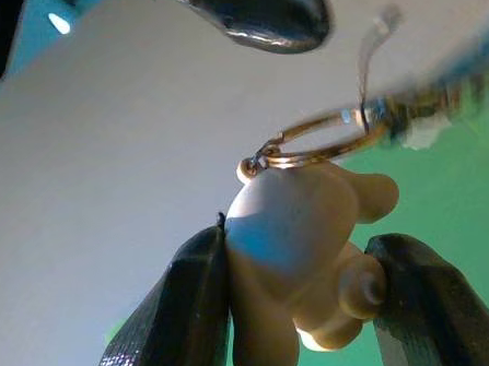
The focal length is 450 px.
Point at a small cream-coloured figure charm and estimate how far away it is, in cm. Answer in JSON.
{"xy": [305, 282], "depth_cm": 8.7}
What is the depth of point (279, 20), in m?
0.134
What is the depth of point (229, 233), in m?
0.095
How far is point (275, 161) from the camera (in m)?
0.104
